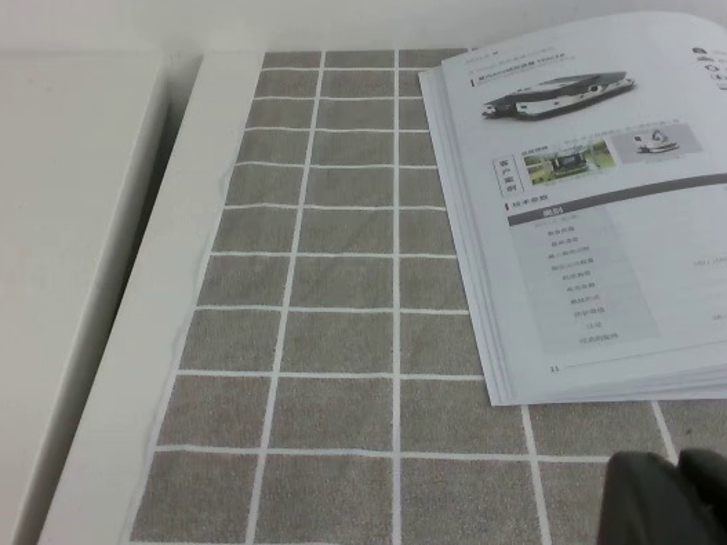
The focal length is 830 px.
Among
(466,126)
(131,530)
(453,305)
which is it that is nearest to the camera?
(131,530)

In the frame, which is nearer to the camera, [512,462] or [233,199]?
[512,462]

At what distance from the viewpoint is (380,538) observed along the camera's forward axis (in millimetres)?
279

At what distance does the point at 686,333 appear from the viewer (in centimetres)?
33.8

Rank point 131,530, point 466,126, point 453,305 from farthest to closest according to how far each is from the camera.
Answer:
point 466,126
point 453,305
point 131,530

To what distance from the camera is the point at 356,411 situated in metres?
0.32

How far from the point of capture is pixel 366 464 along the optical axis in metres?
0.30

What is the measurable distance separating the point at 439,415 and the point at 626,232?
134 mm

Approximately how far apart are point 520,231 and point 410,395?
11.6 centimetres

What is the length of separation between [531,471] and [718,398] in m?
0.08

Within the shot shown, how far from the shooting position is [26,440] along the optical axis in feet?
1.03

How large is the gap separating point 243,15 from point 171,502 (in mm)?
366

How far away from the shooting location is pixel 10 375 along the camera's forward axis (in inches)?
13.48

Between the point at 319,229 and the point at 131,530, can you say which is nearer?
the point at 131,530

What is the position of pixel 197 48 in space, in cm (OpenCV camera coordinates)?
(-11.3, -15.2, 57.4)

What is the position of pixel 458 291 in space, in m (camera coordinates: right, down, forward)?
(0.043, 0.009, 0.379)

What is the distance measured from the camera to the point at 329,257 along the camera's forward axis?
1.316ft

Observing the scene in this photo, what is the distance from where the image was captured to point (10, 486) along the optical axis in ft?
0.98

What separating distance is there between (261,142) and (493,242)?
161 millimetres

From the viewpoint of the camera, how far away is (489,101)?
49.9 centimetres

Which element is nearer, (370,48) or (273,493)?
(273,493)

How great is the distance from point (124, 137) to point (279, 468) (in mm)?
268

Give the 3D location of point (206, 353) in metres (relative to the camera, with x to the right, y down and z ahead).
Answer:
(-0.067, 0.035, 0.351)
